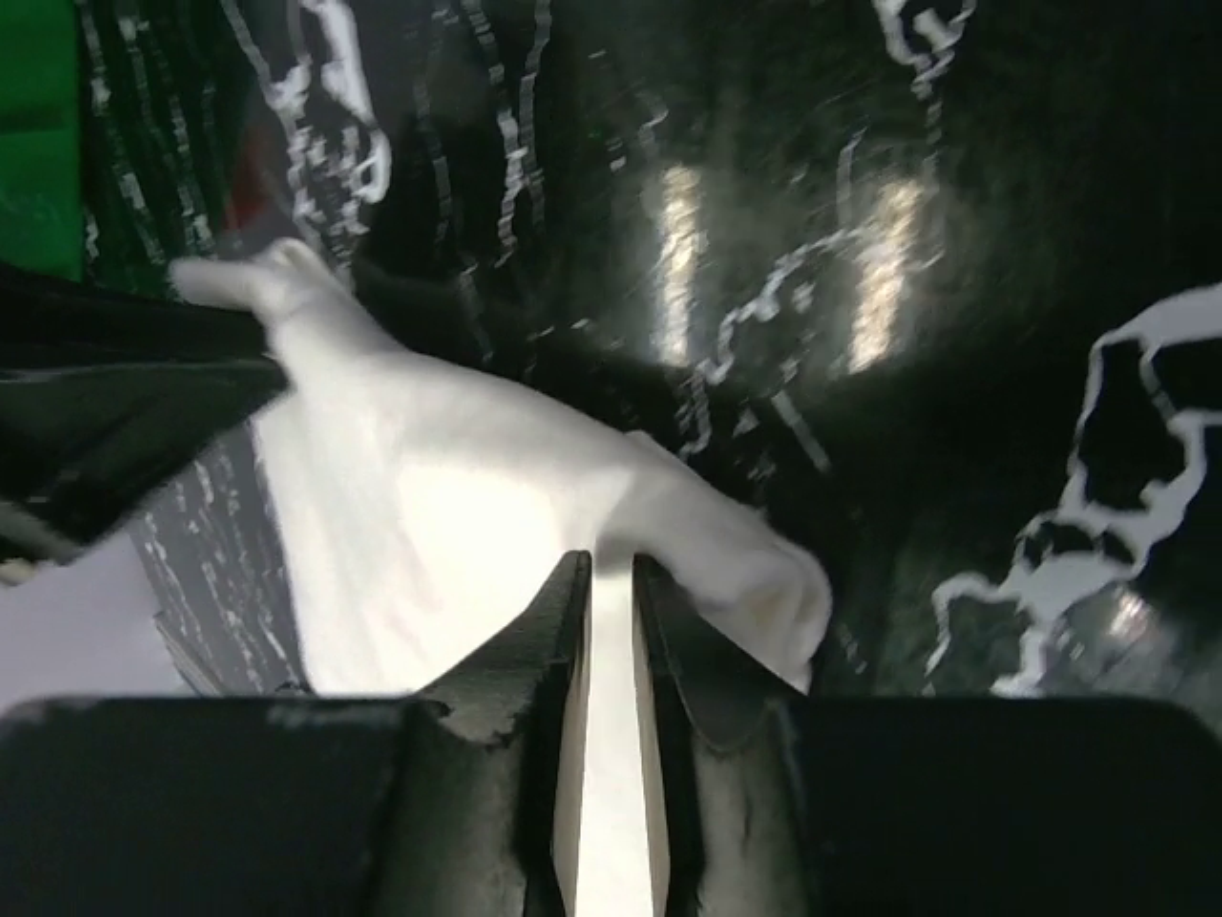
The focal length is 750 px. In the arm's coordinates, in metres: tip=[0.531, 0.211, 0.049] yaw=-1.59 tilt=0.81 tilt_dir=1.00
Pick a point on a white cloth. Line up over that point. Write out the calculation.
White cloth: at (434, 486)
Going straight down, the gripper lands at: (617, 559)
Error right in the image ≈ -0.063 m
Error up in the image ≈ -0.006 m, ignoring height (the point only appears above the landing spot because of the viewpoint)
Image right, in the arm's axes = (cos(yaw), sin(yaw)) = (cos(-1.59), sin(-1.59)) = (-0.019, -1.000)
Image up, in the arm's axes = (-sin(yaw), cos(yaw)) = (1.000, -0.019)
Move = error right × image right + error up × image up = -0.063 × (-0.019, -1.000) + (-0.006) × (1.000, -0.019) = (-0.005, 0.063) m
Goal = tip + move = (0.531, 0.211) + (-0.005, 0.063) = (0.526, 0.274) m
Length of the move = √((-0.005)² + 0.063²) = 0.063 m
Lined up already (within 0.02 m)? 0.063 ≥ 0.02, so no
